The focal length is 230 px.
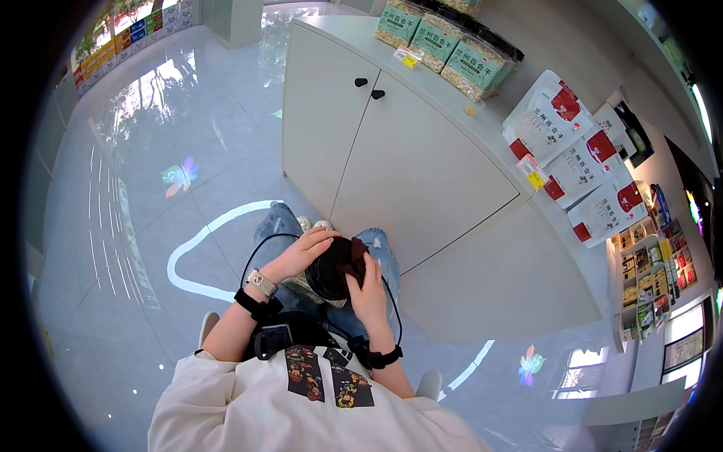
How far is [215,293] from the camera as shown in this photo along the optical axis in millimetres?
895

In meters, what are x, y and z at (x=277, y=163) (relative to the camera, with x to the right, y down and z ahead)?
(-0.576, -0.386, 1.199)

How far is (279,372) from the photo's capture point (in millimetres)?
225

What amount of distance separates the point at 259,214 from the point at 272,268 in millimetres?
797

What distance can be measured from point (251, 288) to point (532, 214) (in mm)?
536

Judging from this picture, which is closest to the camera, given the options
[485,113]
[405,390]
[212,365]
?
[212,365]

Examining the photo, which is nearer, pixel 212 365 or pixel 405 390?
pixel 212 365

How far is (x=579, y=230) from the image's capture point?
0.396 m

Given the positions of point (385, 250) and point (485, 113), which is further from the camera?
point (385, 250)

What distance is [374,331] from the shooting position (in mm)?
368

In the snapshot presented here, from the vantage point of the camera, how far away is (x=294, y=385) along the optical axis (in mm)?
206

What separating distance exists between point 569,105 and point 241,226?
1288mm

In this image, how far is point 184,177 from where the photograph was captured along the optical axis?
901mm

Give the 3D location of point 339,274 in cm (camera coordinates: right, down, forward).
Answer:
(-6.9, 7.6, 40.1)

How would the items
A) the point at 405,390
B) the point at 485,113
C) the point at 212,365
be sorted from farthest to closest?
the point at 485,113, the point at 405,390, the point at 212,365

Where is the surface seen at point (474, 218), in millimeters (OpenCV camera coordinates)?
(226, -31, 510)

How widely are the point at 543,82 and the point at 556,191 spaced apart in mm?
244

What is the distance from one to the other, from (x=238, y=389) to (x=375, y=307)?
0.862ft

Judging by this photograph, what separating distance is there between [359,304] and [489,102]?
24.56 inches

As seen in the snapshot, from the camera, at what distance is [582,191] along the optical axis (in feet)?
1.170

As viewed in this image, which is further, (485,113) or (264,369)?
(485,113)

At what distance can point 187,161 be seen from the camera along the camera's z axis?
958mm

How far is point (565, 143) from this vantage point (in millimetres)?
337
